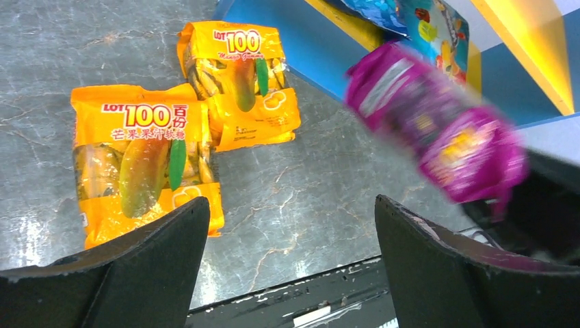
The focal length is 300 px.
> How far laterally do the gripper fingers have to travel to be aligned with the purple candy bag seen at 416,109 (cm)?
10.1cm right
> To center the gripper on the yellow board seen at 526,20, go left or right?
right
> how far in front of the tool tip is the yellow board seen at 526,20, along the approach
In cm, please.
31.4cm
> What is the projected distance from the fingertips to the purple candy bag along the approach direction (cm)?
10.4cm
